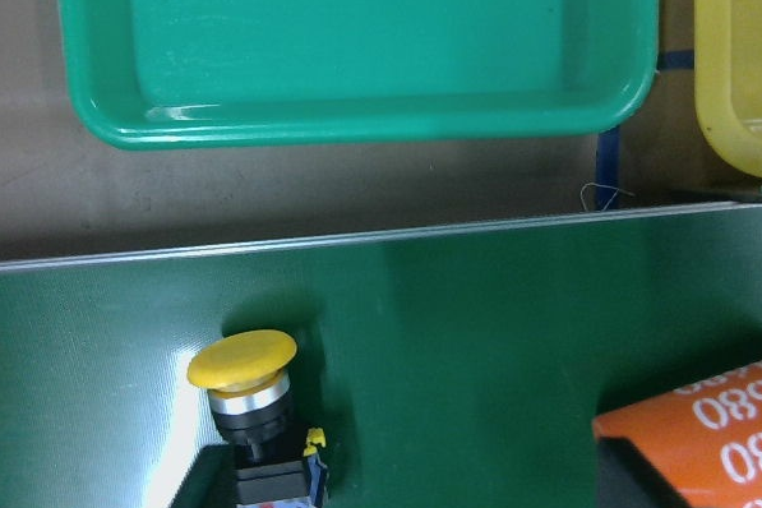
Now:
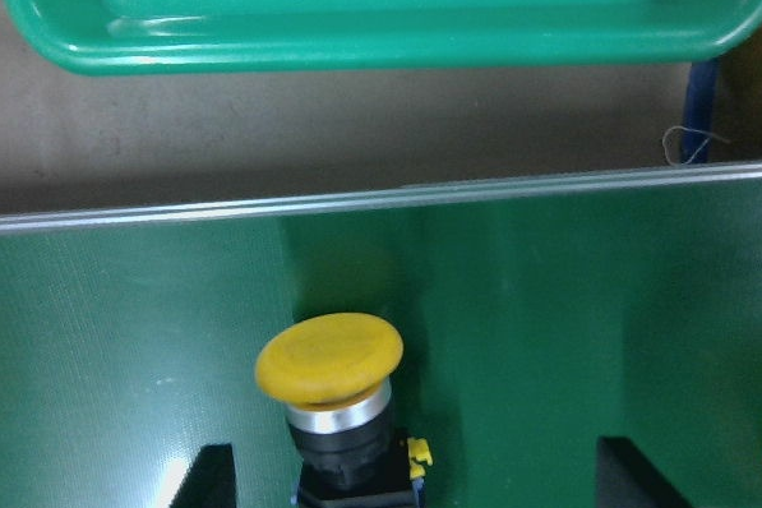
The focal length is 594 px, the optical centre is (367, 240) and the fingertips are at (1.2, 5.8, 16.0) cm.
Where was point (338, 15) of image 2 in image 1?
[321, 102]
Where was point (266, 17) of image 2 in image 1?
[266, 104]
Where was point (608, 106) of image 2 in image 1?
[534, 168]
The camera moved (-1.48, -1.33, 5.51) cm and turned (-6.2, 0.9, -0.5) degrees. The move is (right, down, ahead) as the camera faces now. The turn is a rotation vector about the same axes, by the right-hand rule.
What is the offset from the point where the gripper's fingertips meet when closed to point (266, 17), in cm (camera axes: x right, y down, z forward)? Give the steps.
Match in image 1: (266, 104)
Lens distortion: small
Corrected for the turn = (266, 104) rotated by (6.2, -0.9, 0.5) degrees = (255, 33)
Disparity in y = 33 - 17 = 16 px
Pixels from centre = 33 - 240 = -207 px
Depth = (focal length × move down - pixels from centre × move ahead) / disparity = (594 × (-1.33) - (-207) × 5.51) / 16 = (-790.02 - (-1140.57)) / 16 = 350.55 / 16 = 21.9 cm
Right of the camera = (x - centre x) × depth / focal length = (266 - 367) × 21.9 / 594 = -3.7 cm
Down from the camera = (y - centre y) × depth / focal length = (17 - 240) × 21.9 / 594 = -8.2 cm
From the fingertips = (right, down, depth) - fingertips = (-3.7, -8.2, 21.9) - (1.2, 5.8, 16.0) = (-4.9, -14.0, 5.9) cm
Would closing now pinch that exact spot? no
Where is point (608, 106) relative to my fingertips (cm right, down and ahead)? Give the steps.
Match in image 1: (534, 168)
Lens distortion: small
Corrected for the turn = (534, 168) rotated by (6.2, -0.9, 0.5) degrees = (528, 104)
Disparity in x = 528 - 608 = -80 px
Pixels from centre = 528 - 367 = 161 px
Depth = (focal length × move right - pixels from centre × move ahead) / disparity = (594 × (-1.48) - 161 × 5.51) / (-80) = (-879.12 - 887.11) / (-80) = -1766.23 / (-80) = 22.1 cm
Right of the camera = (x - centre x) × depth / focal length = (608 - 367) × 22.1 / 594 = 9.0 cm
Down from the camera = (y - centre y) × depth / focal length = (106 - 240) × 22.1 / 594 = -5.0 cm
From the fingertips = (right, down, depth) - fingertips = (9.0, -5.0, 22.1) - (1.2, 5.8, 16.0) = (7.8, -10.8, 6.1) cm
Would closing now pinch that exact spot? no
